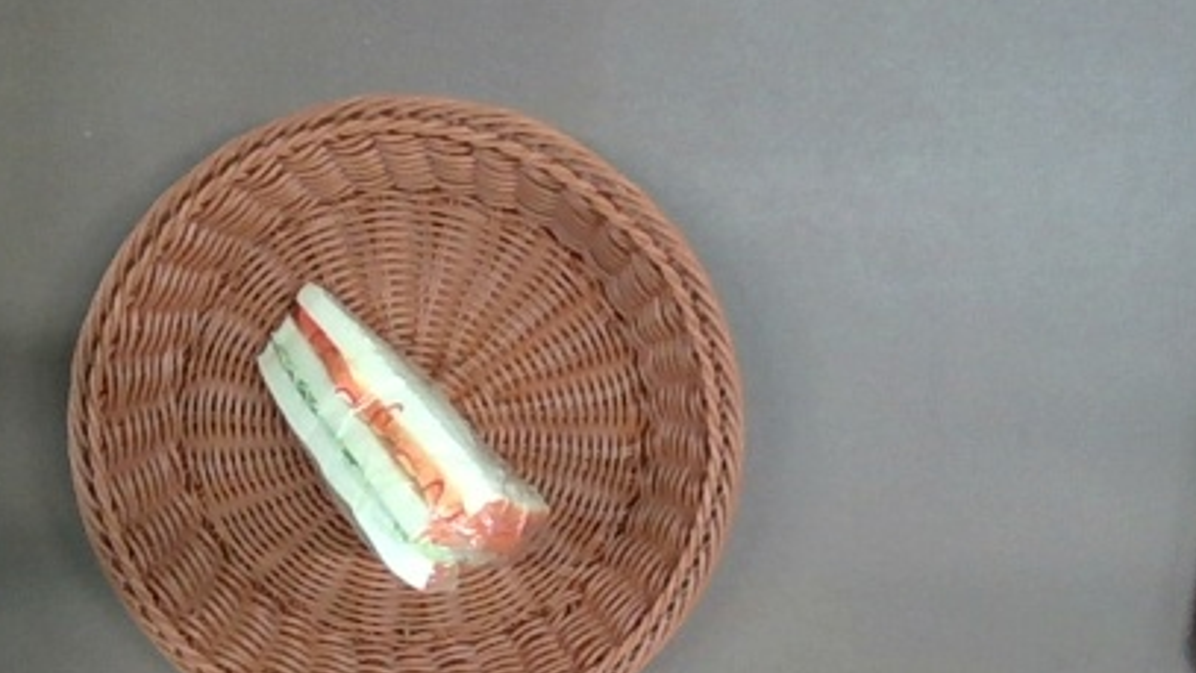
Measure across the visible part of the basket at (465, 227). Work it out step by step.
Real size ≈ 29.1 cm
Edge pixels: (71, 427), (741, 427)
Size in pixels = 741 - 71 = 670 px
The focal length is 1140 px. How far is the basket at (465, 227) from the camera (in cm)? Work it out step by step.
Distance from the camera = focal length × real size / size in pixels = 1140 × 29.1 / 670 = 49.5 cm
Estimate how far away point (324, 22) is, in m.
0.513
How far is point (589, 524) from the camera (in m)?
0.546
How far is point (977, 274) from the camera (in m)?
0.539
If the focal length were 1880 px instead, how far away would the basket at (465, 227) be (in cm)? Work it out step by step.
Distance from the camera = focal length × real size / size in pixels = 1880 × 29.1 / 670 = 81.7 cm
